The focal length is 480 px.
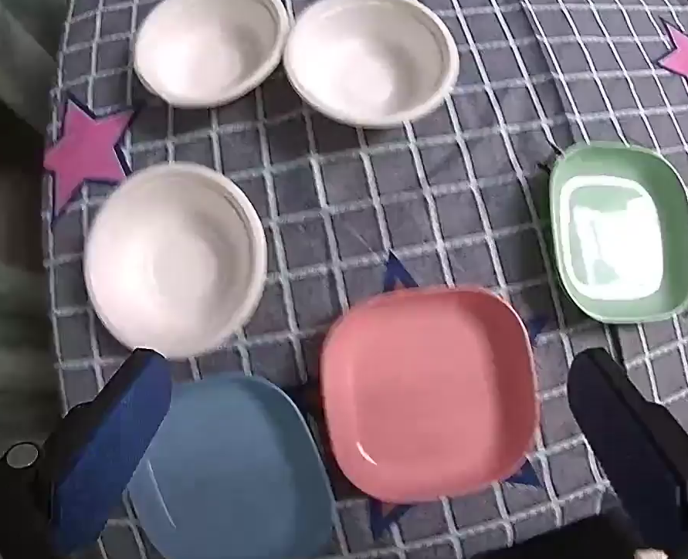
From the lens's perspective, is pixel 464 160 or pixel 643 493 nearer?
pixel 643 493

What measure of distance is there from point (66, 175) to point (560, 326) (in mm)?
413

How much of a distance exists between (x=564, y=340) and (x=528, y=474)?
10.3 cm

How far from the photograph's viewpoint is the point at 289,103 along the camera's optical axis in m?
0.356

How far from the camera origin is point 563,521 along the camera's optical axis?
0.298 m

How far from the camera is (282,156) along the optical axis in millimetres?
350

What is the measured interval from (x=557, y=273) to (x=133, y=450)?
0.319 meters

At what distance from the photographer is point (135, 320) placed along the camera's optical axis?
0.311m

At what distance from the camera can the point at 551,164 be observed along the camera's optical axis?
343 millimetres

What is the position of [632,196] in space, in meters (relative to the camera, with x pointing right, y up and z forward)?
(0.230, 0.060, 0.325)

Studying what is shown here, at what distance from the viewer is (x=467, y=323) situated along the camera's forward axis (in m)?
0.314

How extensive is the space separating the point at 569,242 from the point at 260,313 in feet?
0.753

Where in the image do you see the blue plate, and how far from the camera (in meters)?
(234, 479), 0.309 meters

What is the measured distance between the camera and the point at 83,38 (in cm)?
36.8

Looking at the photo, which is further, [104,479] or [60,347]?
[60,347]

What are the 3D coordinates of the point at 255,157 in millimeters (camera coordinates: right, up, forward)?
(-69, 92, 350)

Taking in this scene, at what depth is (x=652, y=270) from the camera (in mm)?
318
